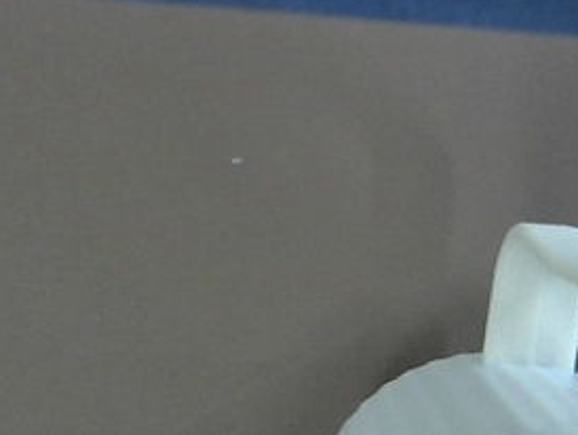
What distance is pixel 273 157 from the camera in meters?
0.215

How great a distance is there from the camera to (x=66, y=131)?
21.0 cm

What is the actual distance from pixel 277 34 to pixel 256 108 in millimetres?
17

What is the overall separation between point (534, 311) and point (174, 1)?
3.97 inches

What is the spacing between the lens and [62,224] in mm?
212

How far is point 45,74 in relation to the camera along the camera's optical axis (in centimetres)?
20.8

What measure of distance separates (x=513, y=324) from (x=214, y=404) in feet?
0.222

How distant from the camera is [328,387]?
22.2cm

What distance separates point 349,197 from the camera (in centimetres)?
21.8

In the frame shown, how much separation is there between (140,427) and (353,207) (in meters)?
0.068

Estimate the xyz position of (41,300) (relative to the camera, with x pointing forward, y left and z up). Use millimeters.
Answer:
(214, 54, -18)

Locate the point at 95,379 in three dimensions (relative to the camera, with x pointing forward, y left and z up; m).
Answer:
(0.217, 0.042, -0.035)

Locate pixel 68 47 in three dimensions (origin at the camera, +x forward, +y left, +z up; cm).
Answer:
(20.8, 4.7, 3.6)

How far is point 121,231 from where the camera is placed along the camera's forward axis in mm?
214

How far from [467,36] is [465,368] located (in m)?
0.072

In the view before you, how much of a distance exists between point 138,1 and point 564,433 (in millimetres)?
121

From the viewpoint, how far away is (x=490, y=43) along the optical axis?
217mm

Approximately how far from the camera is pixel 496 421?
172 millimetres
